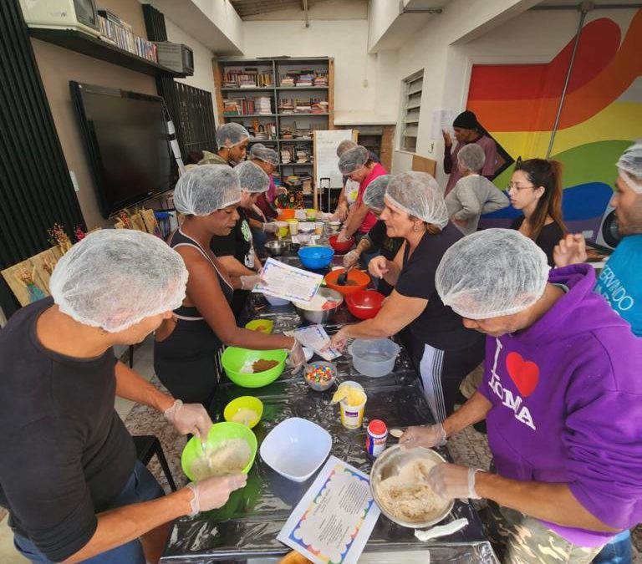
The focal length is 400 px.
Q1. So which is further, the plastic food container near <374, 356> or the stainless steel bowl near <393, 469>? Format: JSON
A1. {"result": "plastic food container"}

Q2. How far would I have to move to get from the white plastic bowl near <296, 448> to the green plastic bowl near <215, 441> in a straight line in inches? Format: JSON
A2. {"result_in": 9.2}

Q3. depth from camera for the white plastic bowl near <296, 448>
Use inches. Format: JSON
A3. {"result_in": 44.6}

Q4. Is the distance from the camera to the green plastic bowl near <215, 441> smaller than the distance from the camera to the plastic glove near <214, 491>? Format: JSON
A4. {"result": false}

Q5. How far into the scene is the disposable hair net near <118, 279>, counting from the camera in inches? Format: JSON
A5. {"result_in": 32.3}

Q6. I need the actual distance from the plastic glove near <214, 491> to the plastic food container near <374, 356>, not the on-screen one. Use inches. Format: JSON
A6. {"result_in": 31.2}

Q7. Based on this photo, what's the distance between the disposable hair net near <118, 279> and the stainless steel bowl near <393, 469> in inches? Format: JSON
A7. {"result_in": 33.1}

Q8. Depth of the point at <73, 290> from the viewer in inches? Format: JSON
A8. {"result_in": 31.3}

